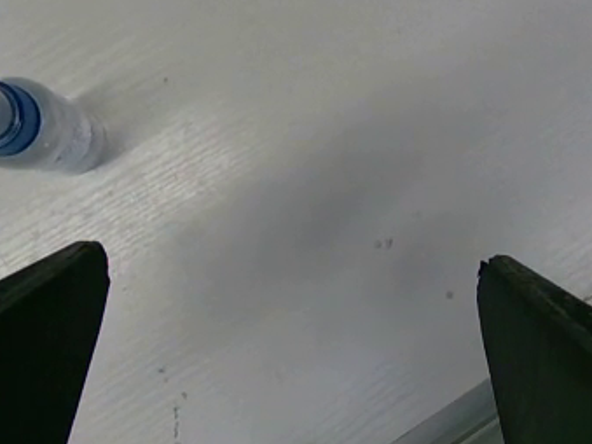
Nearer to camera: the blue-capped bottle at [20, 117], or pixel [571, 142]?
the blue-capped bottle at [20, 117]
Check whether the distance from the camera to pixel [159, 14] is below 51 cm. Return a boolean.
true
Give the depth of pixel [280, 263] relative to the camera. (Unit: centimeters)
about 32.0 cm
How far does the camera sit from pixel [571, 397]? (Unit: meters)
about 0.097 m
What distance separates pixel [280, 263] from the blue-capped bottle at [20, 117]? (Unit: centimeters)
about 14.5 cm
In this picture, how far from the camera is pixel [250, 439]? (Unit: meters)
about 0.322 m
